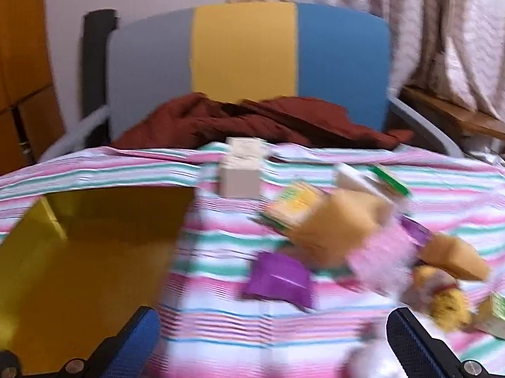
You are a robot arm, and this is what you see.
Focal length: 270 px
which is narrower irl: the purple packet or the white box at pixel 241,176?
The purple packet.
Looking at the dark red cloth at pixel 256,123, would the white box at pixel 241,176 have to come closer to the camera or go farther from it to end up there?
Farther.
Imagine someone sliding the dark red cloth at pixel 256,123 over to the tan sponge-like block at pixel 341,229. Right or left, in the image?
Right.
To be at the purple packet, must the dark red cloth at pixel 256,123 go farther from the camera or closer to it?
Closer.
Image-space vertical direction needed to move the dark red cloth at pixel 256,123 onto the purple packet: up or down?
Down.
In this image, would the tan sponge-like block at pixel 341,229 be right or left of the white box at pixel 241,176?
Right.
